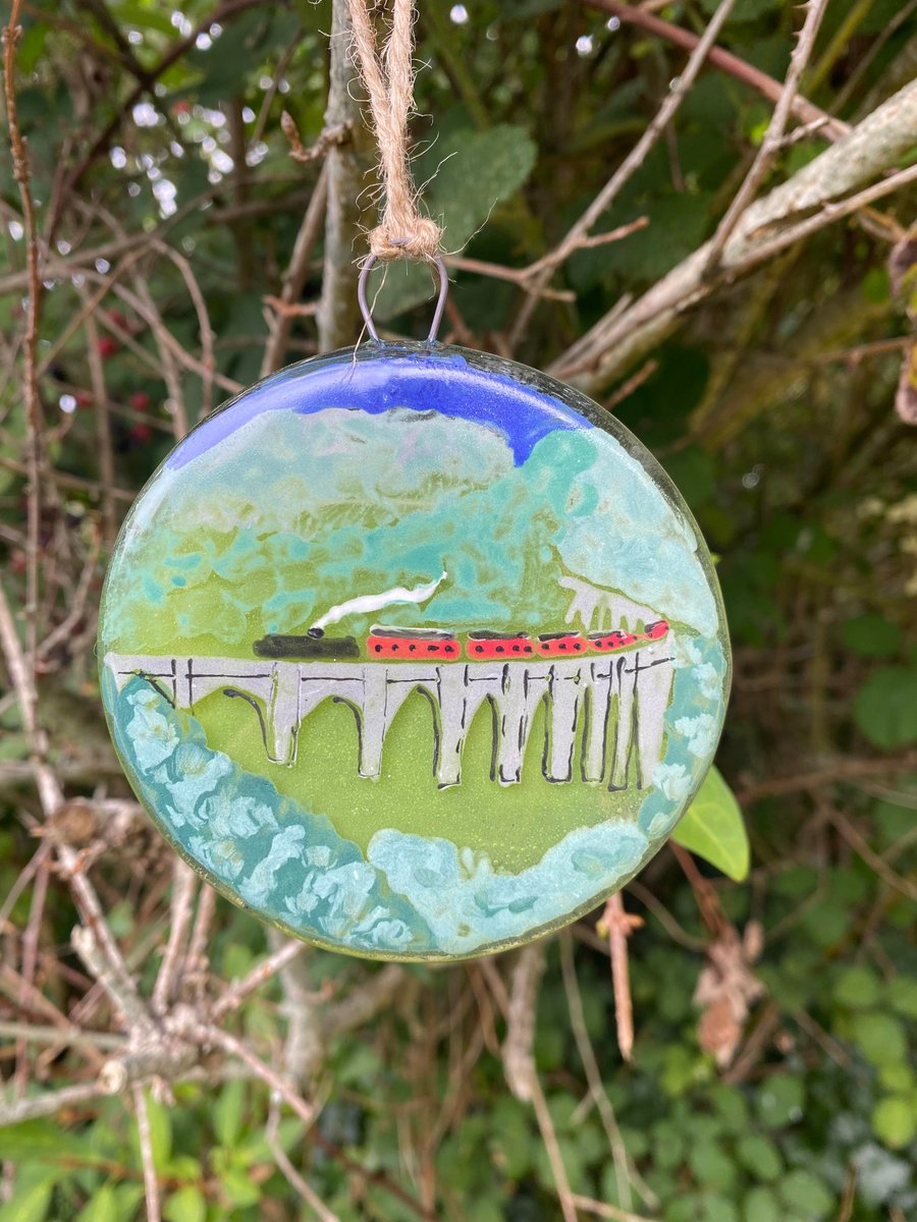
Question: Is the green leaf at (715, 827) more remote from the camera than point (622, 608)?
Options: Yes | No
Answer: Yes

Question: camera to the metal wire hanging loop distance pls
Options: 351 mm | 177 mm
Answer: 177 mm

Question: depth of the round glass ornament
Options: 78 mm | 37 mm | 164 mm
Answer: 164 mm

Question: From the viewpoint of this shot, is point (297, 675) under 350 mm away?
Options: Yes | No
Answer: Yes

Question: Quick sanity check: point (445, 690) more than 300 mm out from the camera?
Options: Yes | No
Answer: No

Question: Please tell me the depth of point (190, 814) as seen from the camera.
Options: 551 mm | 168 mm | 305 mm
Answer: 168 mm

